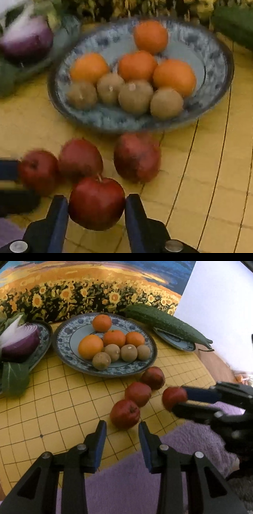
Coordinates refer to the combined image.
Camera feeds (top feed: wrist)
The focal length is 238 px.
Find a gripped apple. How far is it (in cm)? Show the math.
Position in the image: (97, 203)
Edges: (86, 228), (106, 177)
Apparent size = sqrt((106 - 86)^2 + (228 - 177)^2) = 55 px
True size: about 2.9 cm
Distance = focal length * true size / apparent size = 238 * 2.9 / 55 = 12.5 cm
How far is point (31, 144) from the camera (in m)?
0.207
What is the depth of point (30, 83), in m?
0.266
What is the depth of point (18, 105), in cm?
24.6
